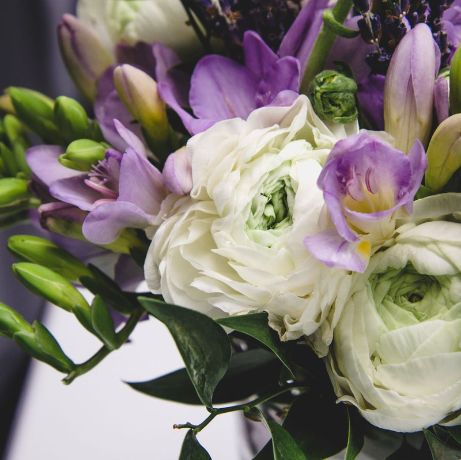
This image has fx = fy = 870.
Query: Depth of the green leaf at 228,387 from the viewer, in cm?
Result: 32 centimetres
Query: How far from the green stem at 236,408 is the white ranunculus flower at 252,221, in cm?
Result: 6 centimetres
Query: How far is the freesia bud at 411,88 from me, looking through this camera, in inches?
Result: 10 inches
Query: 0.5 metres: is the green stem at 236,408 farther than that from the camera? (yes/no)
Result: no
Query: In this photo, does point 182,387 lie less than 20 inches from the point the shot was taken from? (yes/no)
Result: yes
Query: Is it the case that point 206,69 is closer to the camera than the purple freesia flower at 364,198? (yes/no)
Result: no
